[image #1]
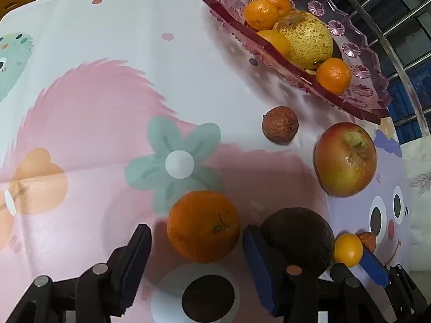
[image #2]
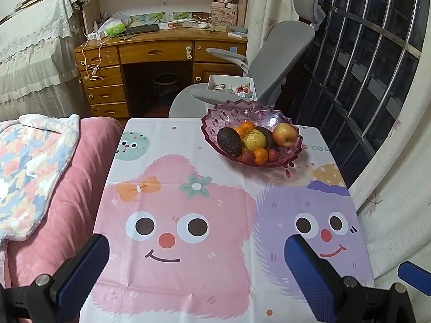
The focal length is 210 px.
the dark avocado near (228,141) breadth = 0.073 m
